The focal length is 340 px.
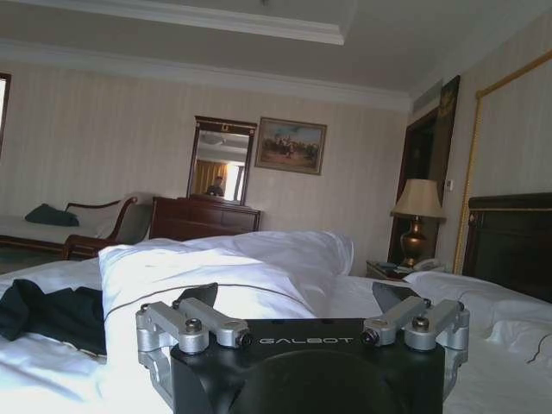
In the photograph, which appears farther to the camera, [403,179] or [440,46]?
[403,179]

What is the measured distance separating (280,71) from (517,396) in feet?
12.126

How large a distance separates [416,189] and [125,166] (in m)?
3.237

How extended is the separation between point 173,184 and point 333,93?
2177 mm

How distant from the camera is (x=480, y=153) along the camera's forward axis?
7.752ft

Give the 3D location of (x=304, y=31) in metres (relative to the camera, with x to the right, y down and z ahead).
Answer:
(0.244, -1.609, 3.043)

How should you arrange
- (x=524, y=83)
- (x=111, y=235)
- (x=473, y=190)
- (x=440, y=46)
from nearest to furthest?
(x=524, y=83)
(x=473, y=190)
(x=440, y=46)
(x=111, y=235)

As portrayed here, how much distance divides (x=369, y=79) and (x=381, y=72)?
0.723ft

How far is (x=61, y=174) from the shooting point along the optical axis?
13.323ft

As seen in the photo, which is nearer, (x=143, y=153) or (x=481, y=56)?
(x=481, y=56)

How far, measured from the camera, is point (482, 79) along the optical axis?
2.479 m

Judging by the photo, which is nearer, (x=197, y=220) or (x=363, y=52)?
(x=363, y=52)

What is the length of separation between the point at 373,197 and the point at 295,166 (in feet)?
3.232

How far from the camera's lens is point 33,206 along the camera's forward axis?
4064mm

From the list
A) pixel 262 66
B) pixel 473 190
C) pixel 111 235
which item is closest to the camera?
pixel 473 190

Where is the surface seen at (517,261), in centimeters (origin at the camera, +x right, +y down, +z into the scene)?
(128.1, 27.3, 179.2)

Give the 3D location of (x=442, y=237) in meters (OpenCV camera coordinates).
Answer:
(1.344, 0.220, 2.741)

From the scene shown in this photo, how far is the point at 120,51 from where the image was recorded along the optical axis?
387.0 cm

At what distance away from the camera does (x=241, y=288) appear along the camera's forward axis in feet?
1.791

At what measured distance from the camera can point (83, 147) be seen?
405.8 centimetres

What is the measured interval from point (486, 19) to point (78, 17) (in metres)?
3.505

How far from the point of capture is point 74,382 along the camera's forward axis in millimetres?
524

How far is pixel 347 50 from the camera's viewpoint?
3184mm
